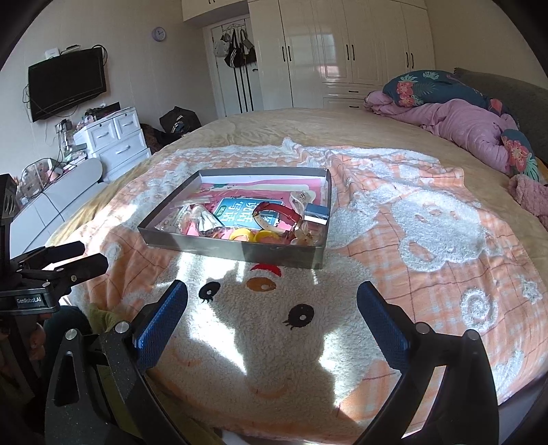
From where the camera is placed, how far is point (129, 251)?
309 mm

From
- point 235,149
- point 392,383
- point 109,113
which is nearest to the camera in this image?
point 392,383

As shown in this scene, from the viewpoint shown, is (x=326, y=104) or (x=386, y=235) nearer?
(x=386, y=235)

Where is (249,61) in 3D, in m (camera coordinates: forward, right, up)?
(2.497, -0.344, 2.519)

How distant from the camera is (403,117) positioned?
1.058m

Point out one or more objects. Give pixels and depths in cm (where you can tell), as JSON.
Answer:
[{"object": "black TV", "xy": [67, 87]}, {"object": "box", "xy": [236, 252], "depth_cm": 26.9}]

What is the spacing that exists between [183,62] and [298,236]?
3175 mm

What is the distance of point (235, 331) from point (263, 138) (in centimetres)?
74.4

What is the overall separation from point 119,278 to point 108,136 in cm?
151.3

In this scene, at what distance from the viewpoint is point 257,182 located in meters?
0.447

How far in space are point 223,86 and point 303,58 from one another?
154.8 centimetres

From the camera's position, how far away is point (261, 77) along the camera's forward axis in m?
2.244

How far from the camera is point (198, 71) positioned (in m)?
2.455

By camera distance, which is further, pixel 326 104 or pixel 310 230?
pixel 326 104

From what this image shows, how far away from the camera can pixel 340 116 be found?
117.9cm

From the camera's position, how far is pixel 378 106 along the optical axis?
1.235 meters

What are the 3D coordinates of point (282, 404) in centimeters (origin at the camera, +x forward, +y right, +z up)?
(13.2, 0.8, -15.5)

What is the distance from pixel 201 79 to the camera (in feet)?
8.477
